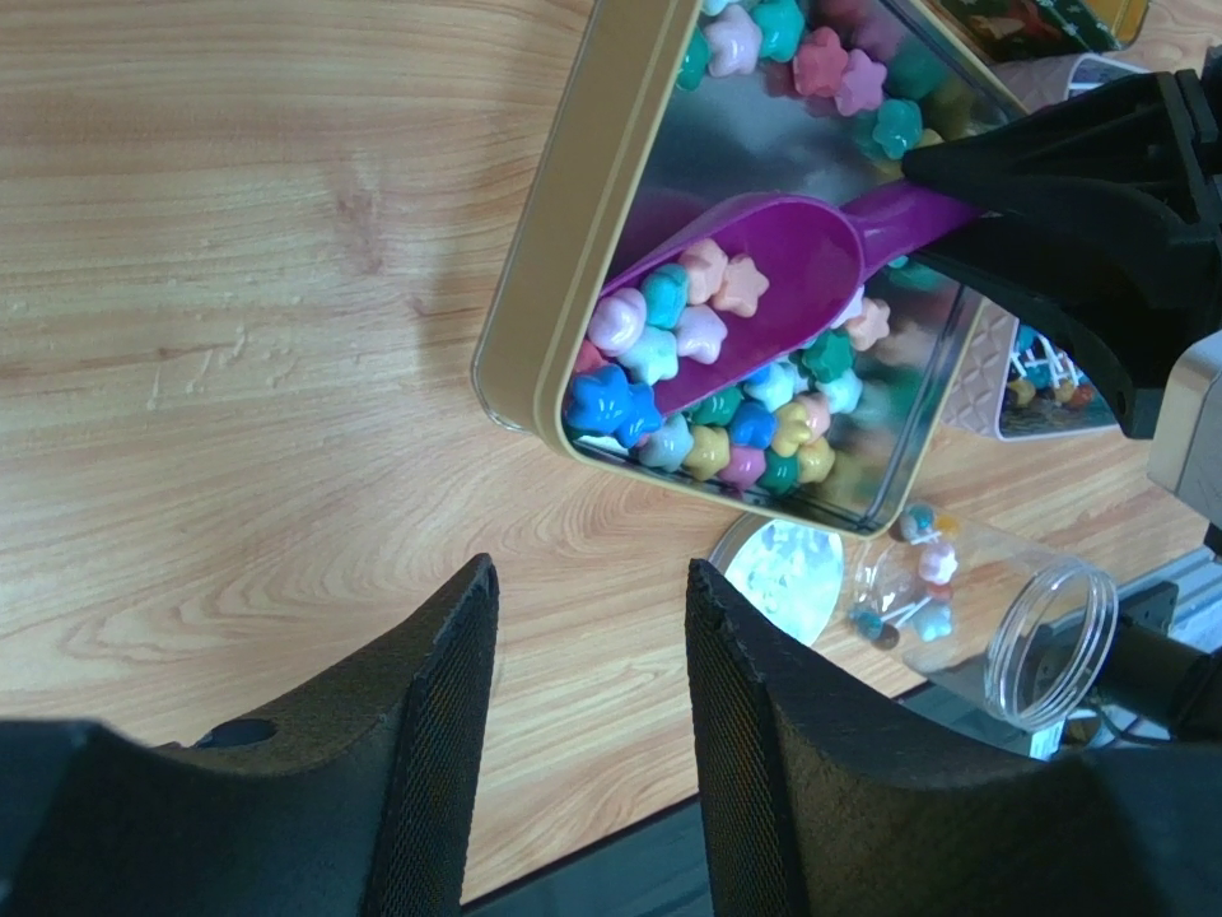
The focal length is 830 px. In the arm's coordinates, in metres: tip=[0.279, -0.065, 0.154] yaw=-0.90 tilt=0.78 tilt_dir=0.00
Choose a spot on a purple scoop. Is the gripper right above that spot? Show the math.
Purple scoop: at (817, 243)
Going straight down, the gripper lands at: (354, 410)
Gap right in the image ≈ 0.153 m
Gap up in the image ≈ 0.054 m
Image right, in the arm's axes = (cos(yaw), sin(yaw)) = (cos(-0.90), sin(-0.90)) = (0.622, -0.783)
Image up, in the arm's axes = (-sin(yaw), cos(yaw)) = (0.783, 0.622)
Move = gap right × image right + gap up × image up = 0.153 × (0.622, -0.783) + 0.054 × (0.783, 0.622) = (0.137, -0.086) m
Goal = tip + move = (0.279, -0.065) + (0.137, -0.086) = (0.416, -0.151) m
Length of the move = √(0.137² + (-0.086)²) = 0.162 m
Lined up (within 0.02 m)? 0.162 ≥ 0.02, so no
